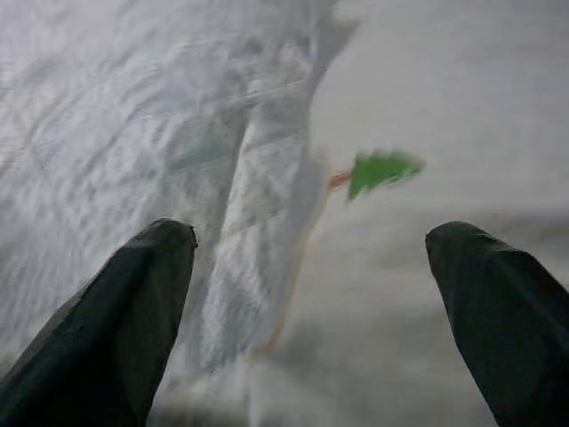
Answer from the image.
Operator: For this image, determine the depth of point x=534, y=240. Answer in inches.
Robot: About 6 in.
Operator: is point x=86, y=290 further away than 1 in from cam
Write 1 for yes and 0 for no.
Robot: 1
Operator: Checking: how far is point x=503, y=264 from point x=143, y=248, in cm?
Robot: About 7 cm.
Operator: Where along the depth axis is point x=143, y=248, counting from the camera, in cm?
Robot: About 8 cm.
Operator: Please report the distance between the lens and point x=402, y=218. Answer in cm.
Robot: About 18 cm.
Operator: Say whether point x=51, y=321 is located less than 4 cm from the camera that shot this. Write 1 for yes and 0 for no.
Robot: 0
